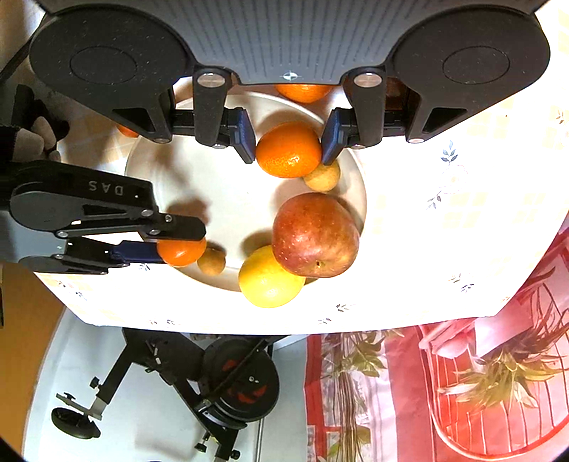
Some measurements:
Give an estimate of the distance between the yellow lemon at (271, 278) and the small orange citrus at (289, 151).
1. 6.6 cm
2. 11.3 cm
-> 2. 11.3 cm
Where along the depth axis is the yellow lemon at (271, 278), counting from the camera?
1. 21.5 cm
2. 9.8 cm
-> 1. 21.5 cm
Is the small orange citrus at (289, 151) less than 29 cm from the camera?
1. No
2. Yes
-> 2. Yes
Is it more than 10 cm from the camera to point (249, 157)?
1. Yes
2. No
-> 1. Yes
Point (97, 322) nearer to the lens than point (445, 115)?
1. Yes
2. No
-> 2. No
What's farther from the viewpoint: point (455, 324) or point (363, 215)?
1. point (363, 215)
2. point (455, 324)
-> 2. point (455, 324)
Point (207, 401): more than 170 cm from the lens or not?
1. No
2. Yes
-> 1. No
